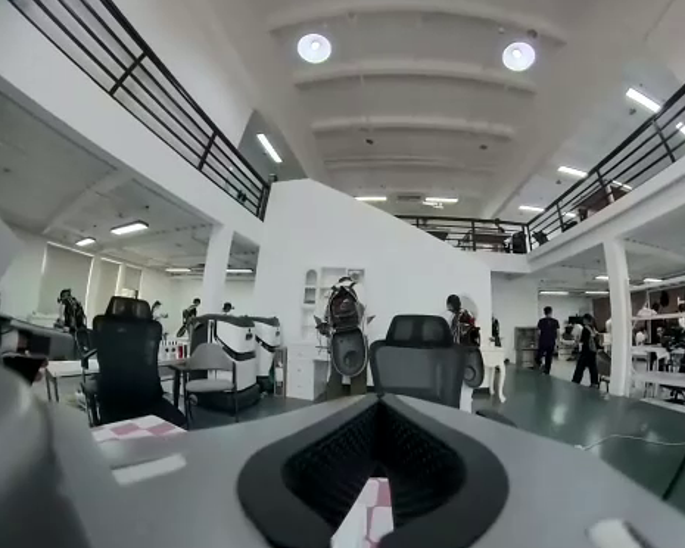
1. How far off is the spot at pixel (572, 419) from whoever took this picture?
~1402 mm.
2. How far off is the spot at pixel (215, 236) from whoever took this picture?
~3372 mm.
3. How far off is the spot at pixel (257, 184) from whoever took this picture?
~4541 mm.
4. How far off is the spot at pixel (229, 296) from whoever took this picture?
~6211 mm.
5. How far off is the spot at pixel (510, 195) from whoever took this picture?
~5605 mm.
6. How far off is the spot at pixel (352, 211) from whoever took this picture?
~3866 mm.
